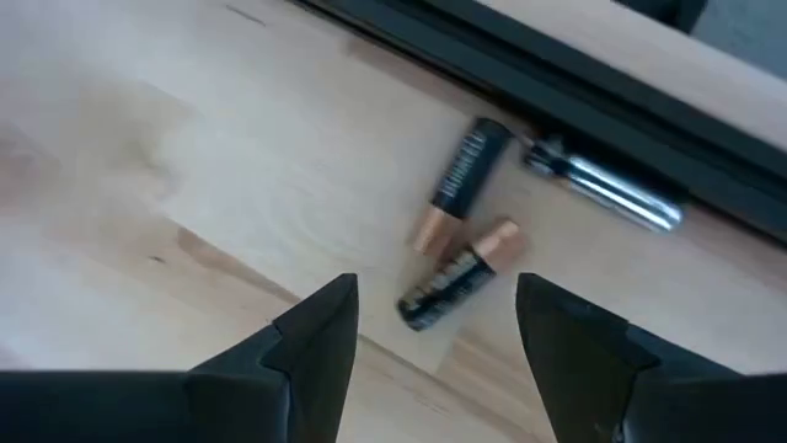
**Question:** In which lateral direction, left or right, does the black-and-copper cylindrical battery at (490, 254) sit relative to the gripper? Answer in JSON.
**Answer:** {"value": "right"}

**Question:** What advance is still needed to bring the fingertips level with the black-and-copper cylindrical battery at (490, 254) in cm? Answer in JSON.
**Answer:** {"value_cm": 2.3}

